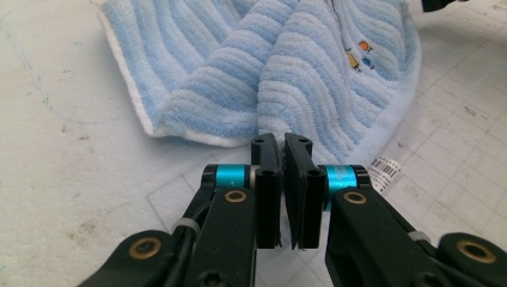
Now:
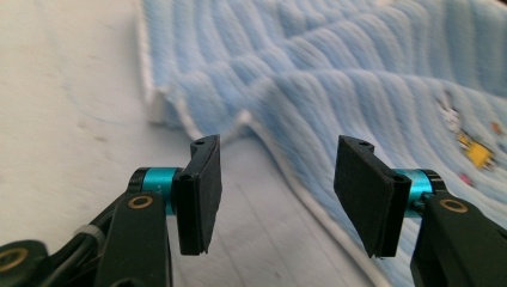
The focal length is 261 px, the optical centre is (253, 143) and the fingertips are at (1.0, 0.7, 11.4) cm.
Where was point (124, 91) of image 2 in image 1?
[99, 95]
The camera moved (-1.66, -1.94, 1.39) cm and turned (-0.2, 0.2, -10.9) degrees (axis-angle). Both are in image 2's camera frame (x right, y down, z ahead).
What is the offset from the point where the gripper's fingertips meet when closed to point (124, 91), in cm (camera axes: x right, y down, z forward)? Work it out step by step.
Same point in image 1: (99, 95)
Lens distortion: small
Without the rotation = (99, 95) rotated by (0.2, -0.2, 10.9) degrees = (110, 66)
Disparity in y = 66 − 91 = -25 px
Pixels from centre = 66 − 143 = -77 px
Depth = (focal length × move down − pixels from centre × move ahead) / disparity = (261 × (-1.94) − (-77) × 1.39) / (-25) = (-506.34 − (-107.03)) / (-25) = -399.31 / (-25) = 16.0 cm
Right of the camera = (x − centre x) × depth / focal length = (124 − 253) × 16.0 / 261 = -7.9 cm
Down from the camera = (y − centre y) × depth / focal length = (91 − 143) × 16.0 / 261 = -3.2 cm
From the fingertips = (right, down, depth) − fingertips = (-7.9, -3.2, 16.0) − (1.0, 0.7, 11.4) = (-8.9, -3.9, 4.6) cm
Between the fingers? no
